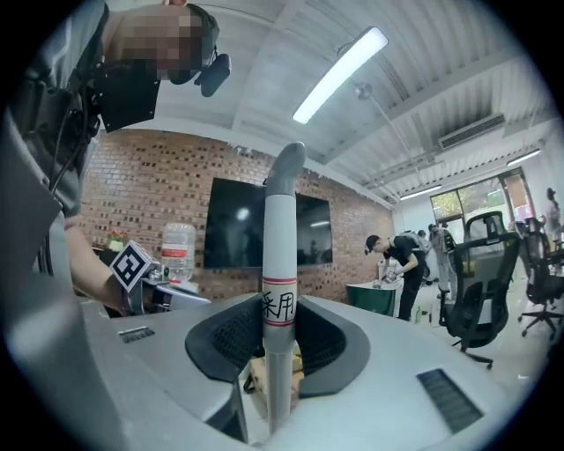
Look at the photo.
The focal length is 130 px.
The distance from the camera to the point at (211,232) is 3.1ft.
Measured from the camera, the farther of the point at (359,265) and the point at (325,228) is the point at (359,265).
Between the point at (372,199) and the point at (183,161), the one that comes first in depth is the point at (183,161).
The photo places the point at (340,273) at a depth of 7.1ft.
